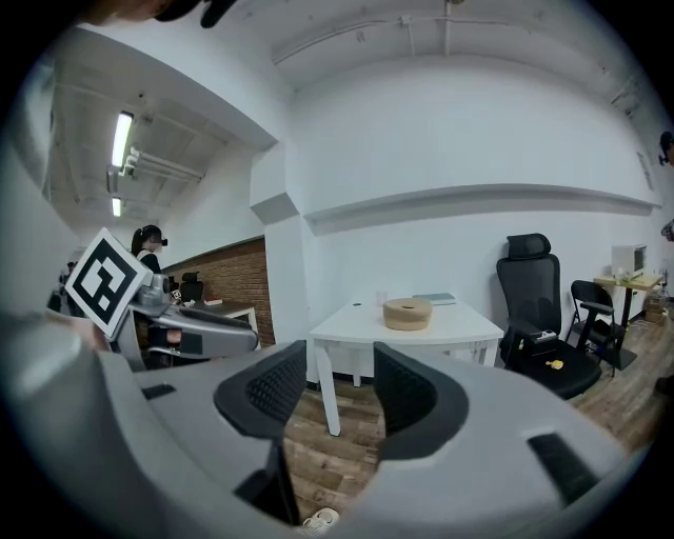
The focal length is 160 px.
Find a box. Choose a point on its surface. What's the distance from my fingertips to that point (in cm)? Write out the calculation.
Where the fingertips would meet: pixel (328, 339), depth: about 10.7 cm
Box: pixel (408, 314), depth: about 60.1 cm
Forward = object depth - fingertip depth = 60.1 - 10.7 = 49.4 cm
Right of the fingertips: about 29.2 cm
Down from the fingertips: about 14.8 cm
Distance = sqrt(forward^2 + right^2 + down^2) = sqrt(49.4^2 + 29.2^2 + 14.8^2) = 59.3 cm
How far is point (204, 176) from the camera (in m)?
2.115
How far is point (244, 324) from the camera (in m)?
0.146
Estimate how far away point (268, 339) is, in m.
1.668
